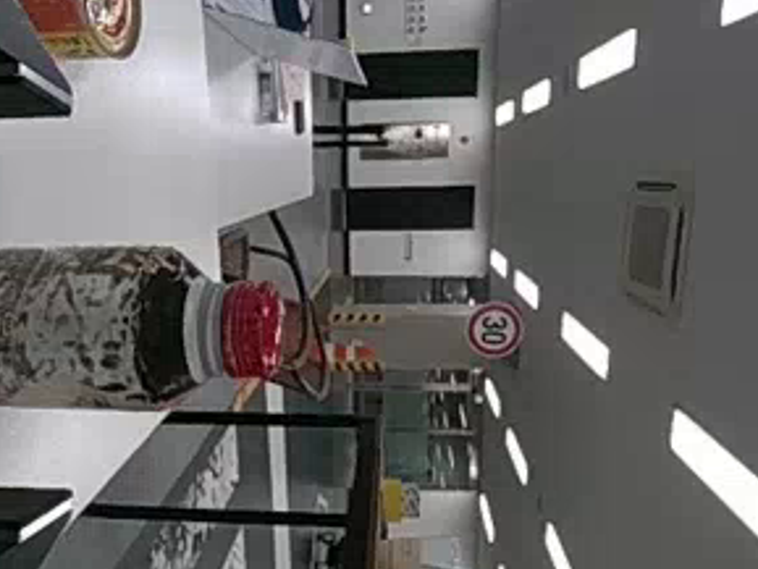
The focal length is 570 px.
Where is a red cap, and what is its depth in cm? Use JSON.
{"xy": [253, 329], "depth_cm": 21.6}
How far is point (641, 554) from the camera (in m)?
3.56
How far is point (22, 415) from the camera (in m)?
0.28
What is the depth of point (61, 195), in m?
0.31
